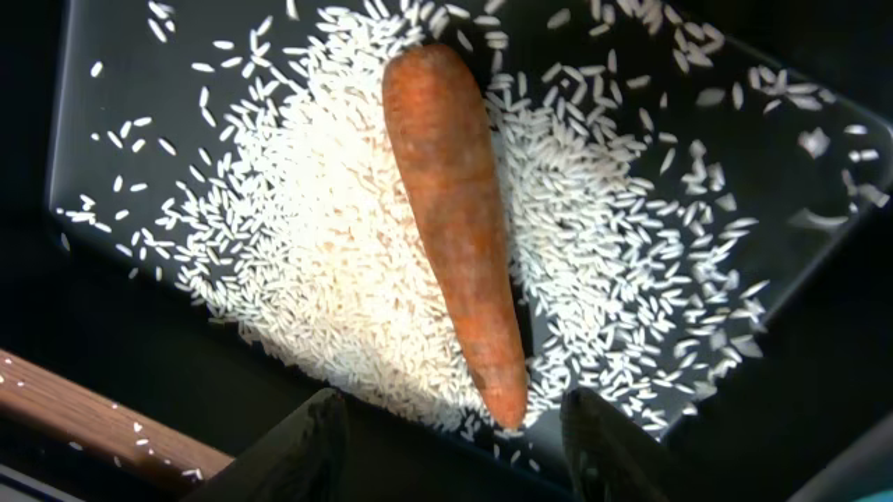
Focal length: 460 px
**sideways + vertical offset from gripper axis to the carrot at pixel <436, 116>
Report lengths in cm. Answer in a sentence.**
It's 0.3 cm left and 5.3 cm up in the gripper's frame.

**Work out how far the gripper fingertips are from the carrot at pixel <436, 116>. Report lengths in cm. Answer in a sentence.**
Distance from the claw tips to the carrot at pixel <436, 116> is estimated at 6.9 cm.

